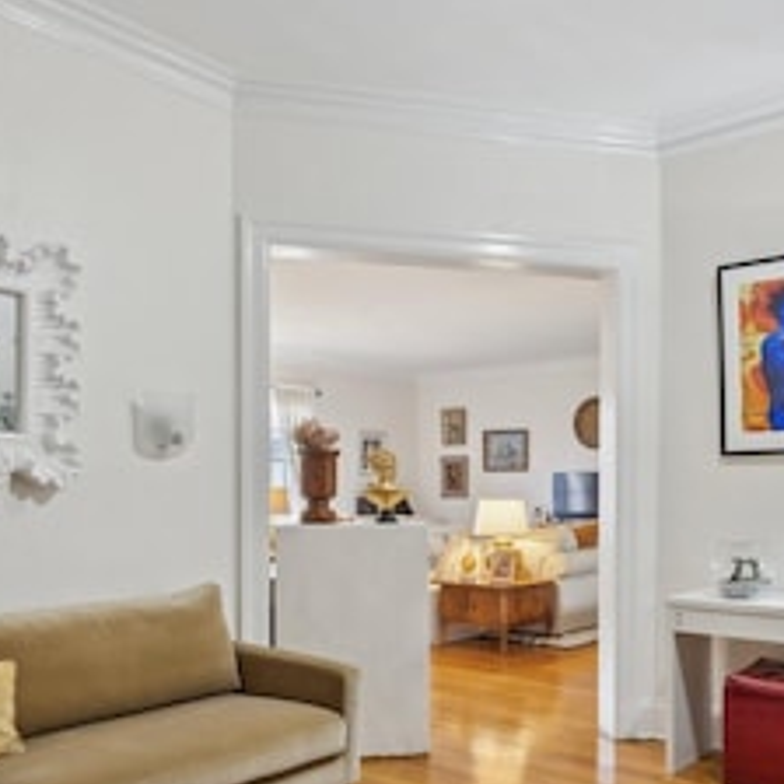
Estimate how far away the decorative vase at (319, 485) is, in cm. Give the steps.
Endpoints: (320, 448), (317, 523)
Physical size ~ 34.4 cm
Size in the image = sqrt((320 - 317)**2 + (523 - 448)**2) = 75 px
Focal length ~ 910 px
Depth = focal length * physical size / size in the image = 910 * 34.4 / 75 = 417.4 cm
